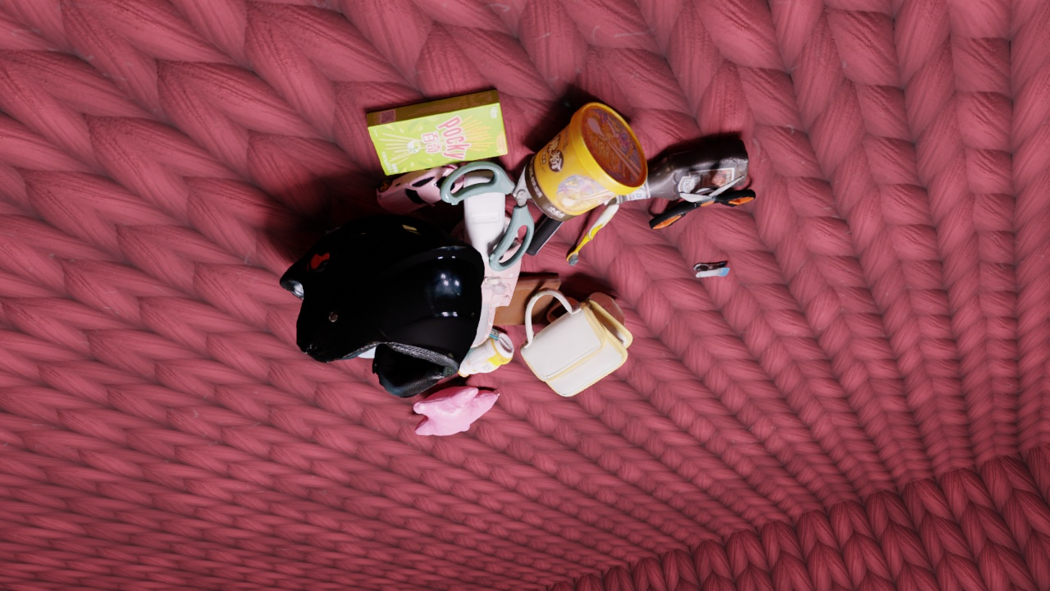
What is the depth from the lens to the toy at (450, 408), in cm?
149.5
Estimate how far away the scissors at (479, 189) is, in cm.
99.3
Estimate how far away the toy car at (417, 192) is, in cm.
97.4
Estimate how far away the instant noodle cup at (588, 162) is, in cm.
93.1
